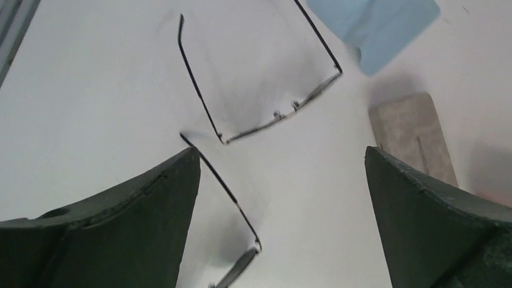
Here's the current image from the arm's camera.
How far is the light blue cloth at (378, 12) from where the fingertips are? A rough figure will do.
11 inches
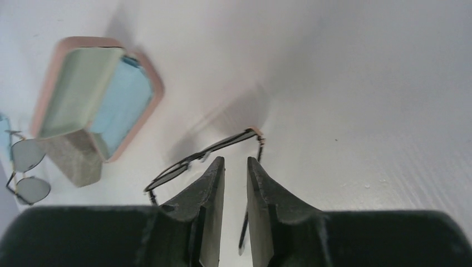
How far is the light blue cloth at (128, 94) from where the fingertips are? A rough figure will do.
8 inches
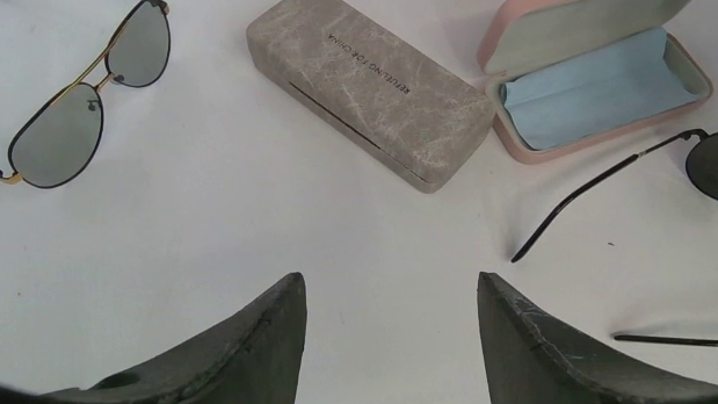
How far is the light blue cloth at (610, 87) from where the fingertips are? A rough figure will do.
11 inches
